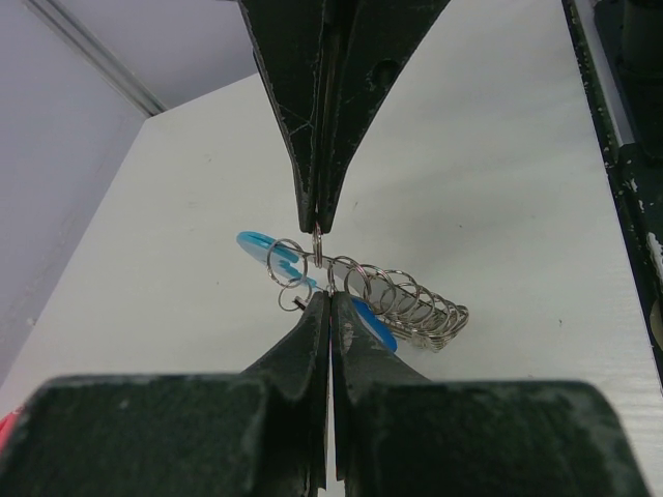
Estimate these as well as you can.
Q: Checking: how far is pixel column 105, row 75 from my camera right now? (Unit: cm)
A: Around 74.0 centimetres.
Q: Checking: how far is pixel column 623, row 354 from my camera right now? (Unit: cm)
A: Around 23.3 centimetres.
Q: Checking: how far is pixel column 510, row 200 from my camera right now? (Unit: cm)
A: Around 31.9 centimetres.
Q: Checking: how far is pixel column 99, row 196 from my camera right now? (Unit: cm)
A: Around 68.4 centimetres.
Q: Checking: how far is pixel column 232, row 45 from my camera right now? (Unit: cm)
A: Around 68.9 centimetres.
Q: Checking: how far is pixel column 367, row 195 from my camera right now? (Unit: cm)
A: Around 39.3 centimetres.
